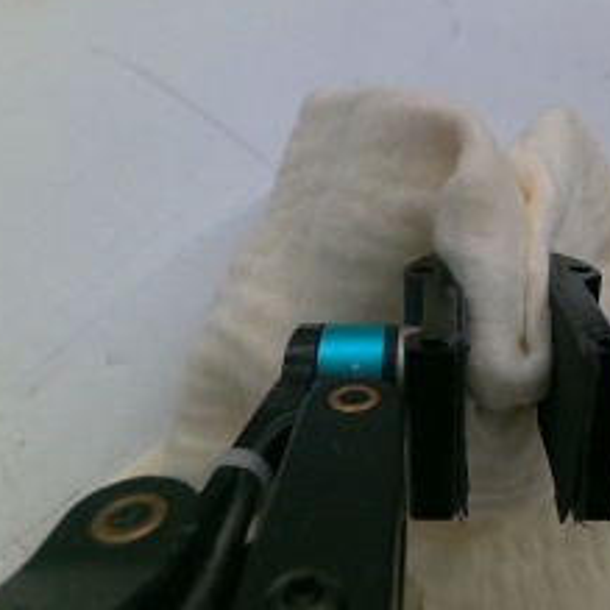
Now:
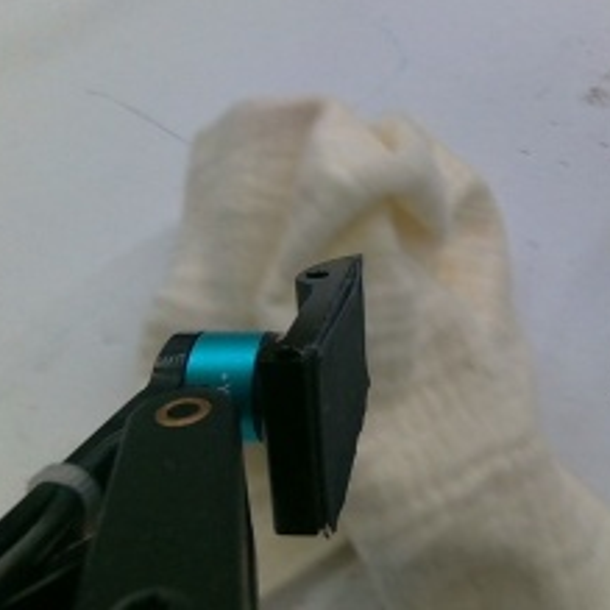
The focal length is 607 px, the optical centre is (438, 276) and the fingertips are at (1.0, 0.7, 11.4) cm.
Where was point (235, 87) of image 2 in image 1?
[272, 52]
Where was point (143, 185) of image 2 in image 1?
[157, 166]
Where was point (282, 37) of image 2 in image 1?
out of view
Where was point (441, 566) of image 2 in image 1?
out of view
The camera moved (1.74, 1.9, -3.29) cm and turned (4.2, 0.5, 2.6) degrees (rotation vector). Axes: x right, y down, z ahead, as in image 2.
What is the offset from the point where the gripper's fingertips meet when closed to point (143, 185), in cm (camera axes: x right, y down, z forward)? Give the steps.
Same point in image 1: (157, 166)
Lens distortion: small
Corrected for the turn = (157, 166) rotated by (-4.2, -0.5, -2.6) degrees = (150, 224)
Disparity in y = 224 - 185 = 39 px
Pixels from centre = 224 - 276 = -52 px
Depth = (focal length × move down - pixels from centre × move ahead) / disparity = (607 × 1.9 - (-52) × (-3.29)) / 39 = (1153.3 - 171.08) / 39 = 982.22 / 39 = 25.2 cm
Right of the camera = (x - centre x) × depth / focal length = (143 - 438) × 25.2 / 607 = -12.2 cm
Down from the camera = (y - centre y) × depth / focal length = (185 - 276) × 25.2 / 607 = -3.8 cm
From the fingertips = (right, down, depth) - fingertips = (-12.2, -3.8, 25.2) - (1.0, 0.7, 11.4) = (-13.2, -4.5, 13.8) cm
If I closed now, would that point be between the fingertips? no
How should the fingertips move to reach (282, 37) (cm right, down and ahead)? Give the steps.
Same point in image 1: out of view, so can't triangulate
Depth by eye ≈ 31.3 cm
Right of the camera = (x - centre x) × depth / focal length = (282 - 438) × 31.3 / 607 = -8.0 cm
Down from the camera = (y - centre y) × depth / focal length = (37 - 276) × 31.3 / 607 = -12.3 cm
From the fingertips = (right, down, depth) - fingertips = (-8.0, -12.3, 31.3) - (1.0, 0.7, 11.4) = (-9.0, -13.0, 19.9) cm
If I closed now, would that point be between the fingertips? no
